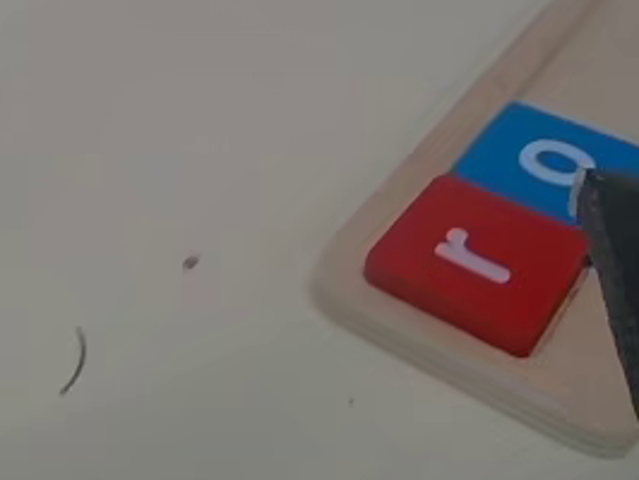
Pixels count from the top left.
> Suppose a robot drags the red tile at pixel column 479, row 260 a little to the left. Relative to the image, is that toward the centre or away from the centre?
Toward the centre.
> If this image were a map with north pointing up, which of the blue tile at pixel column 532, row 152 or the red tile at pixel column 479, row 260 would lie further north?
The blue tile.
